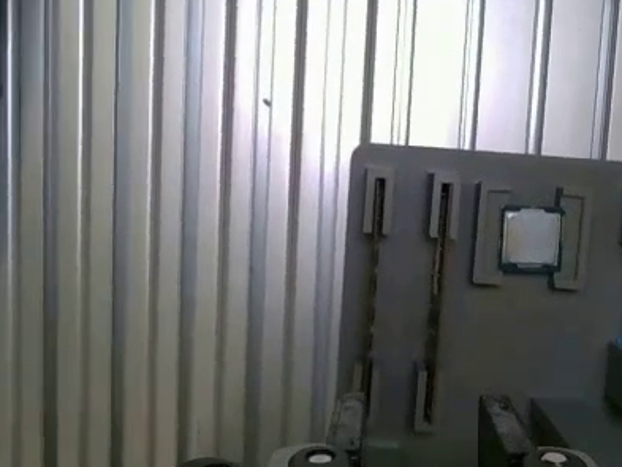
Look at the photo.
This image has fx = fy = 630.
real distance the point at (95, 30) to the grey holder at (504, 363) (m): 0.301
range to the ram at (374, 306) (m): 0.358
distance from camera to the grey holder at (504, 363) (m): 0.358
